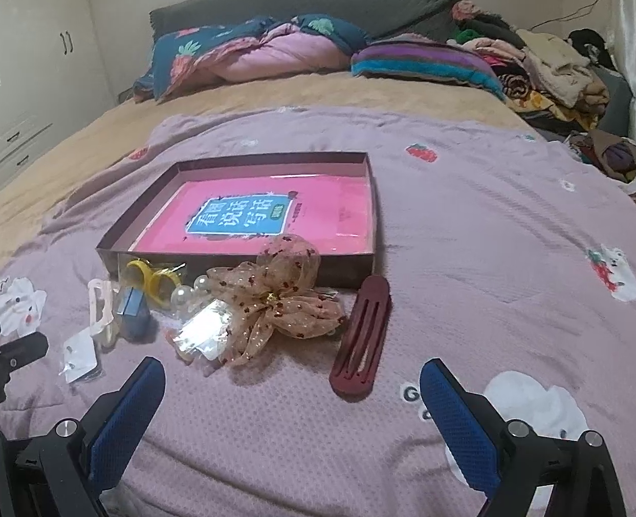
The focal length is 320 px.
Looking through the camera, the spot at (207, 493) is about 16.1 cm away.
Looking through the camera, the spot at (86, 233) is about 39.4 cm away.
Looking through the camera, the spot at (403, 318) is about 25.4 cm away.
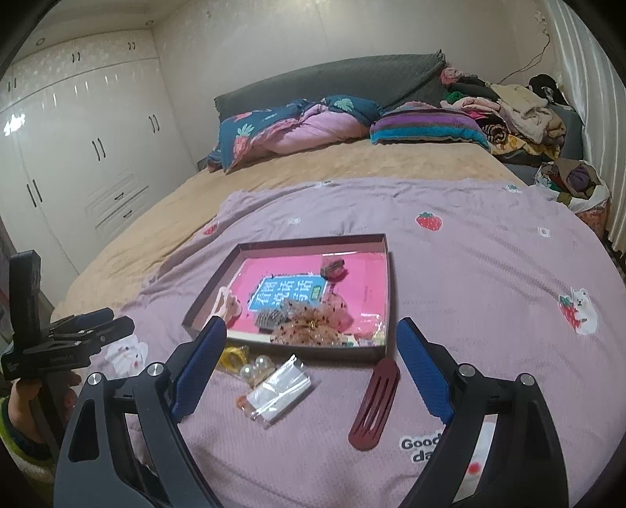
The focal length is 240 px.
Looking through the camera, the spot at (179, 140) is about 237.4 cm away.
Looking through the camera, the spot at (232, 99) is about 189.9 cm away.
Looking through the camera, the spot at (429, 382) is about 7.5 cm away.
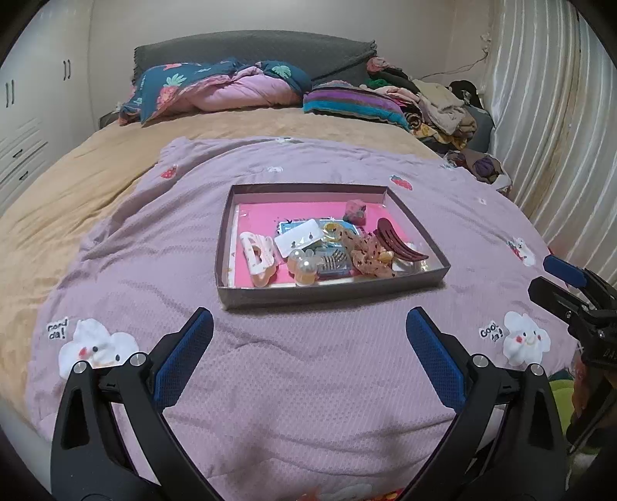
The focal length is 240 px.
Looking through the camera, the spot at (431, 131) is about 149.1 cm away.
Looking through the camera, the spot at (375, 234) is about 35.2 cm away.
Looking through the camera, the spot at (435, 407) is about 17.9 cm away.
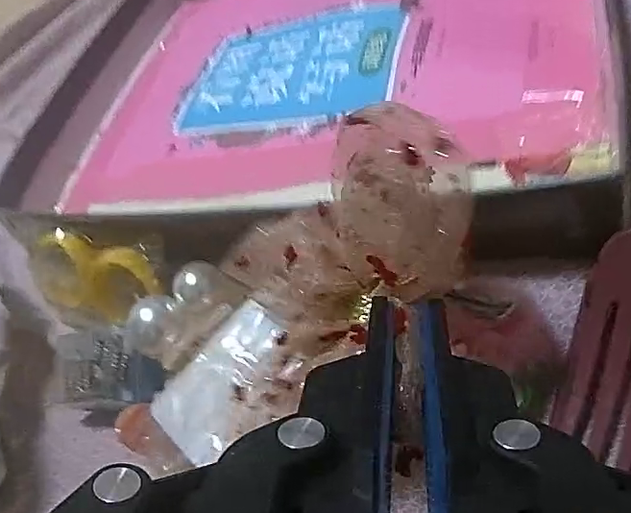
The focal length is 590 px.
Looking through the camera, the spot at (466, 15) is about 26.9 cm away.
Looking through the camera, the spot at (196, 81) is about 33.1 cm away.
Looking through the camera, the spot at (328, 315) is about 15.6 cm away.
